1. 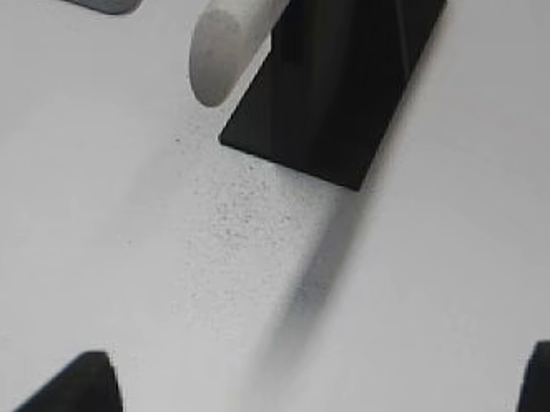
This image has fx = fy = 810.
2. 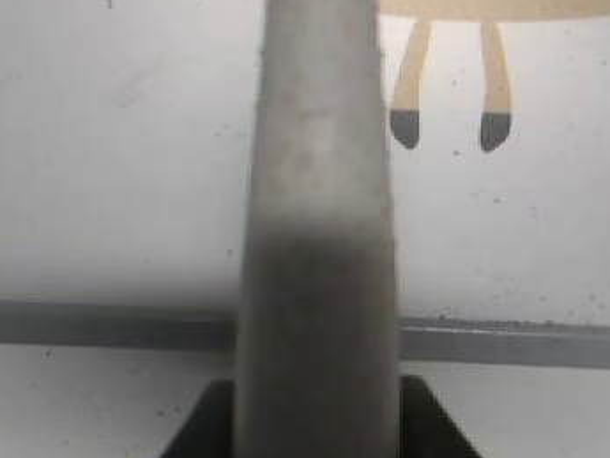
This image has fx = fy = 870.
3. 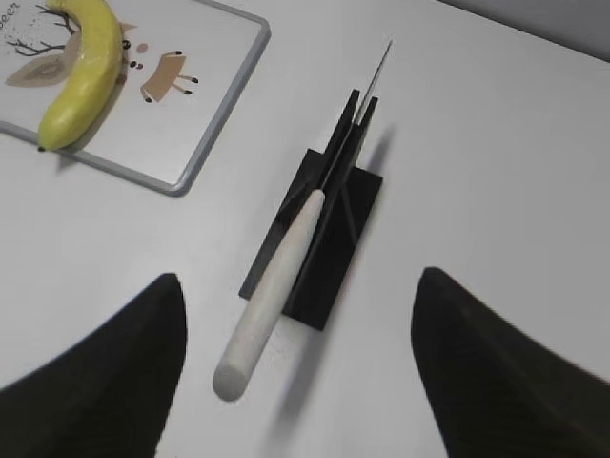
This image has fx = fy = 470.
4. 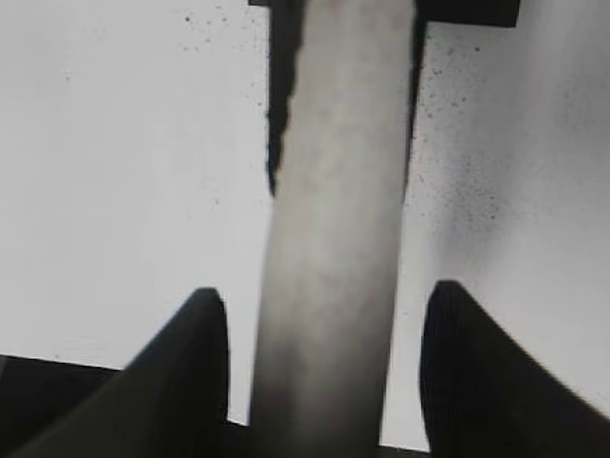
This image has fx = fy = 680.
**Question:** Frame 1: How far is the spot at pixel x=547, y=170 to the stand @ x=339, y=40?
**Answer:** roughly 0.129 m

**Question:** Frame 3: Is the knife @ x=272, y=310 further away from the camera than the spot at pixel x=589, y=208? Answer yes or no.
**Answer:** no

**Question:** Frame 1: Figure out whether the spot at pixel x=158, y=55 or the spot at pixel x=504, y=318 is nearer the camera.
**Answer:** The spot at pixel x=504, y=318, I think.

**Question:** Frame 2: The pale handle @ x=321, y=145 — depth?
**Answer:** About 0.095 m.

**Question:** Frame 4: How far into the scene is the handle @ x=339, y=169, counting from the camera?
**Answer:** The camera is 0.074 m from the handle @ x=339, y=169.

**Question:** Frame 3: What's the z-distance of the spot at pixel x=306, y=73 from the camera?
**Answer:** About 0.483 m.

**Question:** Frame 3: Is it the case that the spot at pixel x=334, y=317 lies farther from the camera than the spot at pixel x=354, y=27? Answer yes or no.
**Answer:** no

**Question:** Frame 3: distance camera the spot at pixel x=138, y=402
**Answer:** I'd estimate 0.089 m.

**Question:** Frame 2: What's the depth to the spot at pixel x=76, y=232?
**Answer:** 0.159 m.

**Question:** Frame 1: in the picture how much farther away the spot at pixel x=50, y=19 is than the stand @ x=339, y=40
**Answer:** The spot at pixel x=50, y=19 is 0.090 m farther back.

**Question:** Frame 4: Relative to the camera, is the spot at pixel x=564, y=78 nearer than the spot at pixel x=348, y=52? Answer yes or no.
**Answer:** no

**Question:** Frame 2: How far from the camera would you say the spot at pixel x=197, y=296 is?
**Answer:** Maybe 0.158 m.

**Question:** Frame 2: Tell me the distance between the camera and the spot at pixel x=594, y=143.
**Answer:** I'd say 0.151 m.

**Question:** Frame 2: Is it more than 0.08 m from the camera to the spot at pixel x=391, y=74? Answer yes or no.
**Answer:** yes

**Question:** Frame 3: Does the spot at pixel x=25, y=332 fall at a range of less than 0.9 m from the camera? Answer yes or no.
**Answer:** yes

